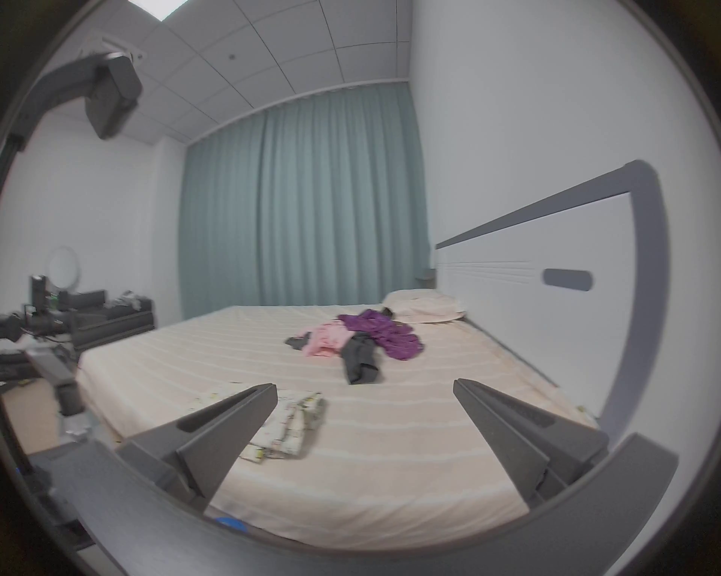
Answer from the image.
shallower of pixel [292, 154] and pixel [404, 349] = pixel [404, 349]
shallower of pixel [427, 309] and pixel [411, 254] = pixel [427, 309]
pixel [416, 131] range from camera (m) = 1.65
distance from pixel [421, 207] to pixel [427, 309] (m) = 1.23
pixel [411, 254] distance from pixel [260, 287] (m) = 1.66
